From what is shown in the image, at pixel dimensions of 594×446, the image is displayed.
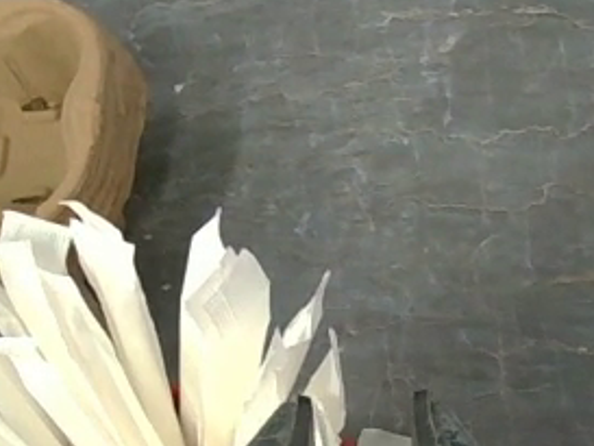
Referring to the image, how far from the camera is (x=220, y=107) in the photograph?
1.466ft

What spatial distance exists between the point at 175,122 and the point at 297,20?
0.074m

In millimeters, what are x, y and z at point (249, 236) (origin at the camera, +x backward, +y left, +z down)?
(-421, 20, 7)

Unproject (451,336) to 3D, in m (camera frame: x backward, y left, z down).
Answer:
(-0.380, -0.064, 0.047)

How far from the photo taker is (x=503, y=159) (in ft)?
1.310

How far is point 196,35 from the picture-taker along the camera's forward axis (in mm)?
463

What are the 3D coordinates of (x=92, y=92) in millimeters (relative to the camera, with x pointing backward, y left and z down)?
(-375, 77, -49)

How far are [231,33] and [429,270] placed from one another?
15.4 centimetres

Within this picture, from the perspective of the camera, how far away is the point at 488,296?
1.252 feet

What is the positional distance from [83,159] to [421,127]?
0.473ft

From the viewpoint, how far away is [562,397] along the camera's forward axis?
0.360m

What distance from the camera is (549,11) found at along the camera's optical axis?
16.37 inches

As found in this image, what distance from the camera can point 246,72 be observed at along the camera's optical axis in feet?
1.473

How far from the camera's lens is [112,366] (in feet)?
0.588

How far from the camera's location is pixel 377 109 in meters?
0.424
